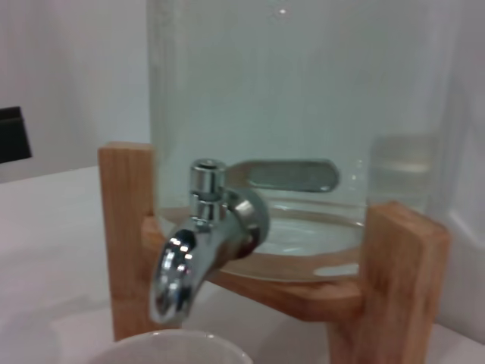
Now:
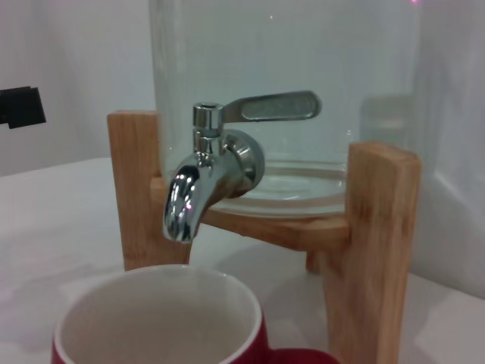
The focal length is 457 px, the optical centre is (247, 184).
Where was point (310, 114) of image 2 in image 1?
[327, 188]
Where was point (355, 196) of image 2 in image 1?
[370, 264]
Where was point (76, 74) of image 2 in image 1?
[71, 77]
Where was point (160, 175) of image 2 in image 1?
[153, 215]
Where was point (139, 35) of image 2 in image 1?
[138, 41]
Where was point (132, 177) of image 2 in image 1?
[122, 215]
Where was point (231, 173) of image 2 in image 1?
[232, 237]
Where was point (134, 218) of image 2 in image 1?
[124, 257]
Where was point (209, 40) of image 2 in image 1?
[212, 85]
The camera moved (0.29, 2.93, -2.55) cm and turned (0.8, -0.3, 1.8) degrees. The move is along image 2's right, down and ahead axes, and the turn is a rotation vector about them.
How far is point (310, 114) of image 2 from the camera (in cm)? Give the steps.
In image 1: (327, 188)
Lens distortion: small
Without the rotation = (327, 188) rotated by (-0.8, 0.3, -1.8) degrees = (330, 192)
Parallax in y = 192 - 114 = 78 px
Pixels from centre = 192 - 184 = 8 px
Depth = (focal length * move down - pixels from centre * move ahead) / parallax = (457 * 2.93 - 8 * (-2.55)) / 78 = (1339.01 - (-20.4)) / 78 = 1359.41 / 78 = 17.4 cm
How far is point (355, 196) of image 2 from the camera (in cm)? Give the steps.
In image 1: (370, 264)
Lens distortion: small
Without the rotation = (370, 264) rotated by (-0.8, 0.3, -1.8) degrees = (375, 267)
Parallax in y = 267 - 196 = 71 px
Pixels from centre = 267 - 184 = 83 px
Depth = (focal length * move down - pixels from centre * move ahead) / parallax = (457 * 2.93 - 83 * (-2.55)) / 71 = (1339.01 - (-211.65)) / 71 = 1550.66 / 71 = 21.8 cm
